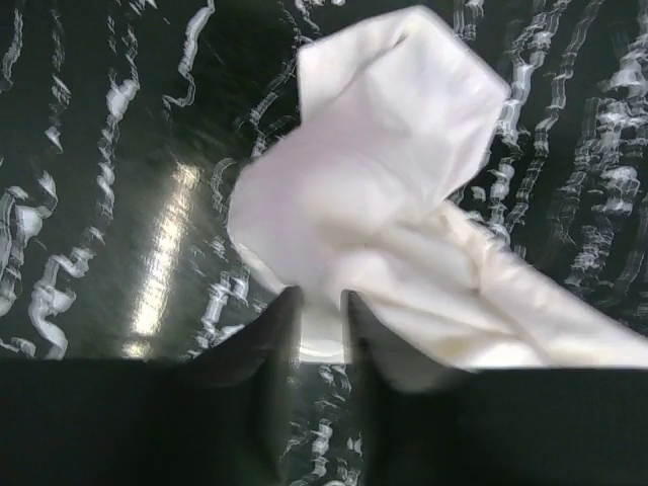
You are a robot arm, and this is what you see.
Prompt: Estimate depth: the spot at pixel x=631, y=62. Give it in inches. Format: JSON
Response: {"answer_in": 12.9}

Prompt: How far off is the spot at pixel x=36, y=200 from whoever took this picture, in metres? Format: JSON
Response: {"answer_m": 0.276}

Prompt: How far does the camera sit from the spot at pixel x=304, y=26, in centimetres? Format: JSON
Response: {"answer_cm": 28.0}

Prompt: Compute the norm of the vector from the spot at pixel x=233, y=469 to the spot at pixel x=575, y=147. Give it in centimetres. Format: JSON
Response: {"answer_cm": 37.0}

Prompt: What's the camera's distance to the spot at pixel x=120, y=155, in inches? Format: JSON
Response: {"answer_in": 11.0}

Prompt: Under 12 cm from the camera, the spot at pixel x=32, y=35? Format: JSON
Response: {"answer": false}

